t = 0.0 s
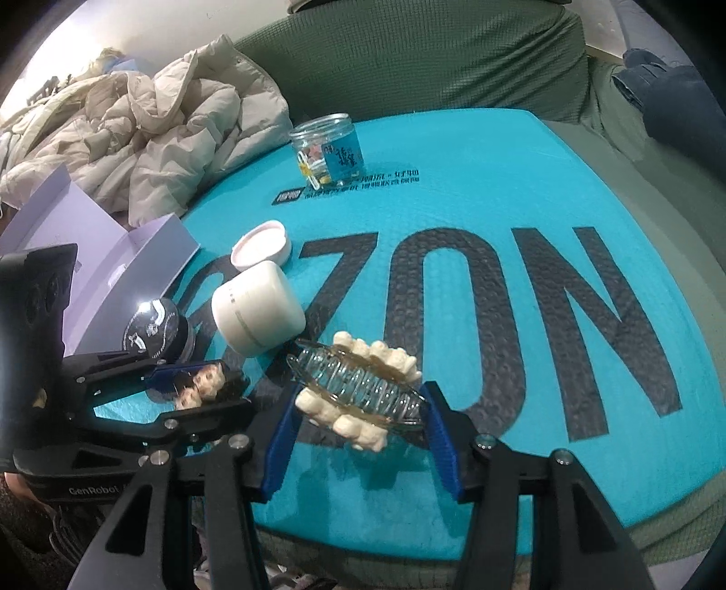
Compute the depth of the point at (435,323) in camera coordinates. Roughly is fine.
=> around 166 mm
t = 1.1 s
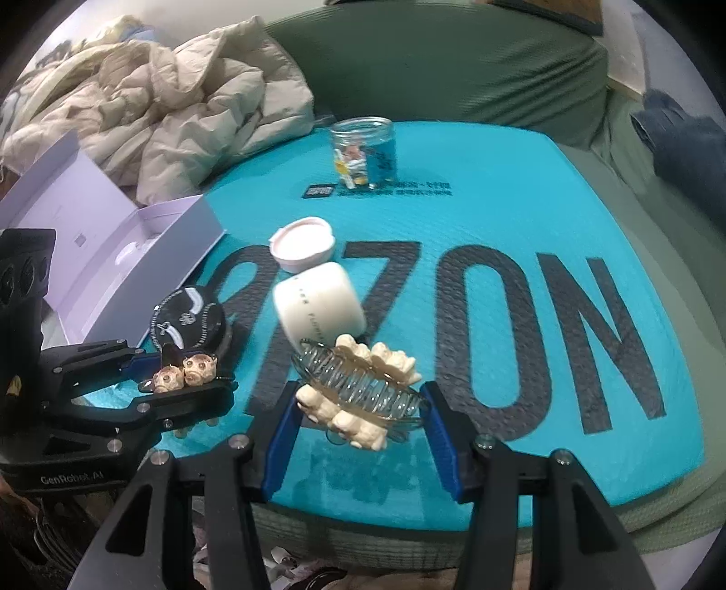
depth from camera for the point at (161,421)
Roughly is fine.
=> around 87 mm
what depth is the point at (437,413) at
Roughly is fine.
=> around 93 mm
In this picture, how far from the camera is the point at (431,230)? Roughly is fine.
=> around 255 mm
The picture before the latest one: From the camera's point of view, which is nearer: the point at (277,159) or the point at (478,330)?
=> the point at (478,330)
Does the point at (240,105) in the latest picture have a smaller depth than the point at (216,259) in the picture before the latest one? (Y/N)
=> N
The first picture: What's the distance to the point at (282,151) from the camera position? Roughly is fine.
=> around 477 mm
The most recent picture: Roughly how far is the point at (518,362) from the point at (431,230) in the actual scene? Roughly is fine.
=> around 149 mm
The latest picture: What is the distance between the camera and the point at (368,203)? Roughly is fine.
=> around 298 mm
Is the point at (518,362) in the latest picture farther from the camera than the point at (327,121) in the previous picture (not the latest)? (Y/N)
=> N
